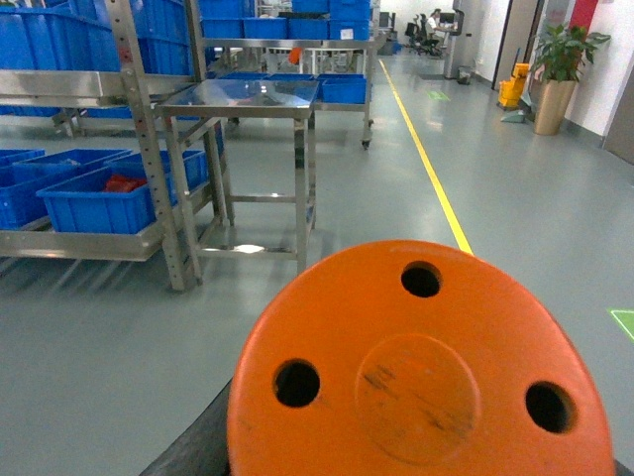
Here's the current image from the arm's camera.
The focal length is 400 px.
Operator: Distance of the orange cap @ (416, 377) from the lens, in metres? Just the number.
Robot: 0.07
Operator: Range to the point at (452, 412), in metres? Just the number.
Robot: 0.07
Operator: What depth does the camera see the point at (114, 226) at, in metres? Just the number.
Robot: 1.46
